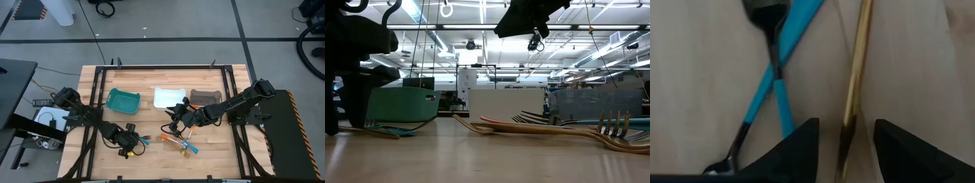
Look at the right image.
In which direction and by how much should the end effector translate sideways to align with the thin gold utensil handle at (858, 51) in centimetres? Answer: 0.3 centimeters right
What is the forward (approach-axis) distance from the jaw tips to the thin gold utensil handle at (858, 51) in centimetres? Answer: about 1.1 centimeters
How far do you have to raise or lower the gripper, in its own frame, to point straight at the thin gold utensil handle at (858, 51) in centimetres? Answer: 3.5 centimeters up
